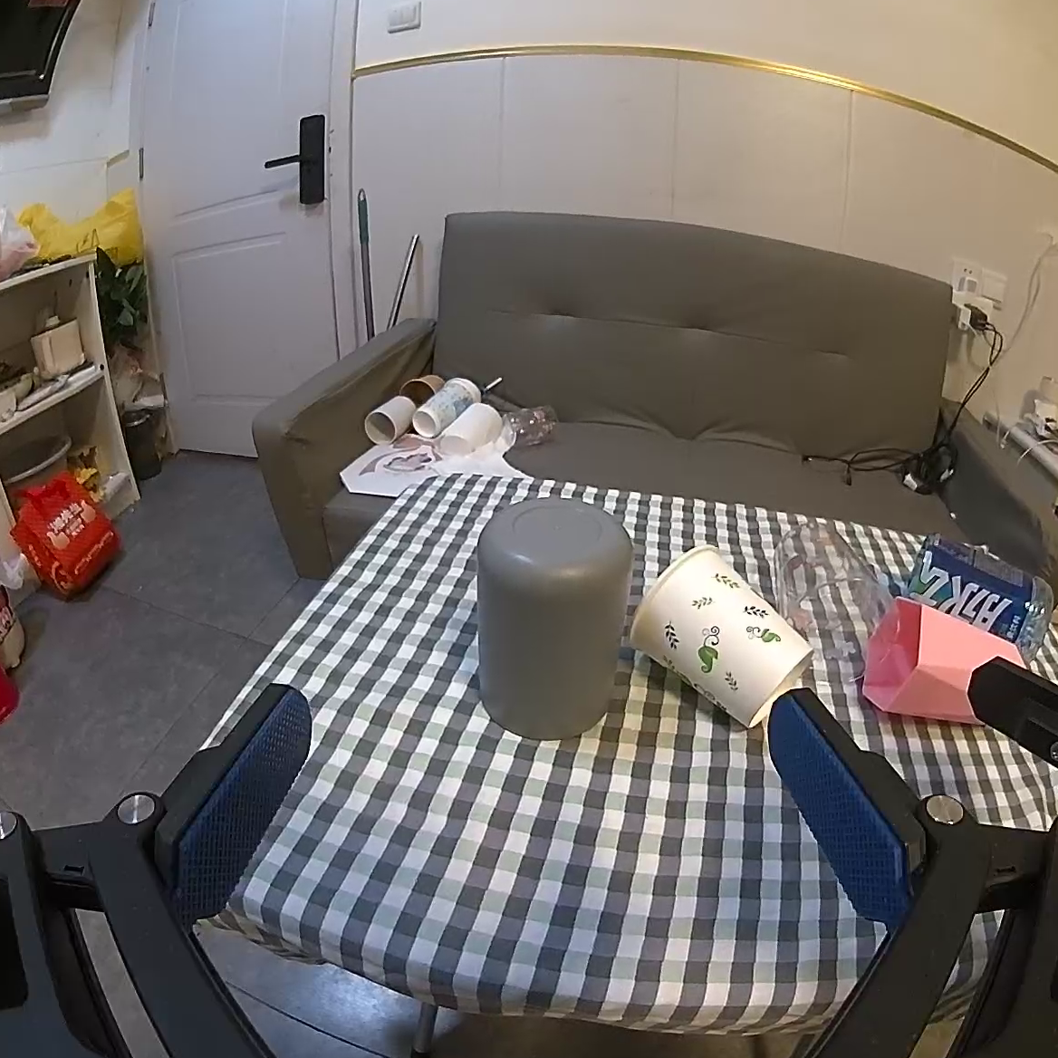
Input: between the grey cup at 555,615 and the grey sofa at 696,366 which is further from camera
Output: the grey sofa
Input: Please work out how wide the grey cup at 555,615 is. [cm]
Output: 6.5 cm
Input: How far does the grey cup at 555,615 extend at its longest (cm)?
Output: 11.8 cm
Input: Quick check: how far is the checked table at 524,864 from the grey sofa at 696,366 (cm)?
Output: 108.0 cm
